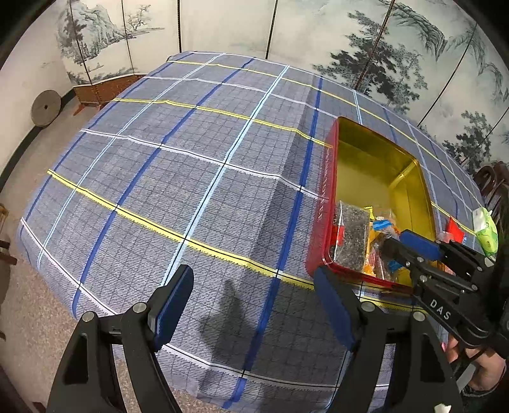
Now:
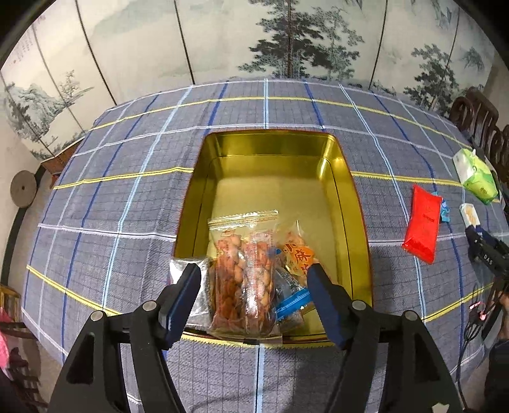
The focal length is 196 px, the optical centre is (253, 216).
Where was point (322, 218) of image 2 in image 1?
[400, 214]
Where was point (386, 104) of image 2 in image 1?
[436, 150]
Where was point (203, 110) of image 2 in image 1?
[307, 92]
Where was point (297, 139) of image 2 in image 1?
[394, 152]
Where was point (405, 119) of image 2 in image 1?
[446, 168]
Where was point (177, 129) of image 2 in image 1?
[286, 97]
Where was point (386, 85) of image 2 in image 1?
[430, 132]
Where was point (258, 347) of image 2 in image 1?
hidden
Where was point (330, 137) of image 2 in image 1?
[414, 160]
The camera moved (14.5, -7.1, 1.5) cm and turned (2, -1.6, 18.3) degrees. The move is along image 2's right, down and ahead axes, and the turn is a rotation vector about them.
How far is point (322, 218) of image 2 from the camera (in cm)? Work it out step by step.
Same point in image 1: (400, 214)
Lens distortion: too large to triangulate
Depth ≈ 22.6 cm
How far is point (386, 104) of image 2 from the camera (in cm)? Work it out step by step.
Same point in image 1: (436, 150)
Lens distortion: too large to triangulate
Depth ≈ 37.4 cm
